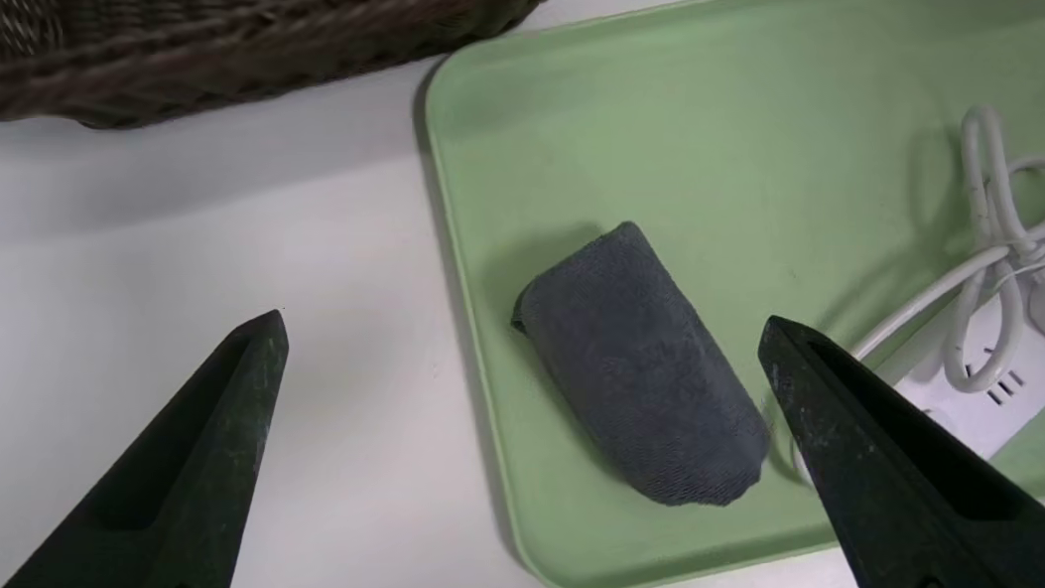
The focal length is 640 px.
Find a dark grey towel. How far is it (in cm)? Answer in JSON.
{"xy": [605, 317], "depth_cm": 25.5}
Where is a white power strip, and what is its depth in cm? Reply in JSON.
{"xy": [984, 419], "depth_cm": 26.9}
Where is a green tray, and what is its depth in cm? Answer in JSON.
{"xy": [737, 118], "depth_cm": 31.7}
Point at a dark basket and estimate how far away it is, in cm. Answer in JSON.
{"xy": [115, 59], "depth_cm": 22.6}
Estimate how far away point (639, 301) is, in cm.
26.1
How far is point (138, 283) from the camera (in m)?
0.316
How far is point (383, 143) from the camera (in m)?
0.322
